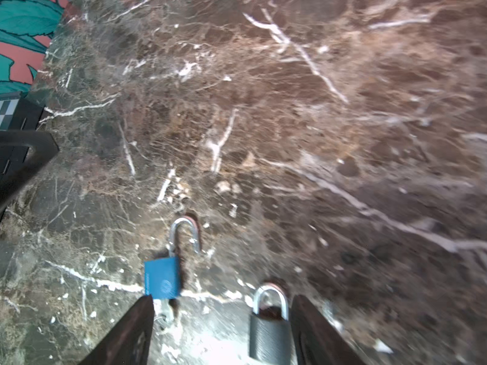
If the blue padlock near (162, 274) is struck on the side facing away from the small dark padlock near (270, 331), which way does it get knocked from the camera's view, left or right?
Right
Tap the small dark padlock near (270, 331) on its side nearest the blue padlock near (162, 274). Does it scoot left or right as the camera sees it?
Right
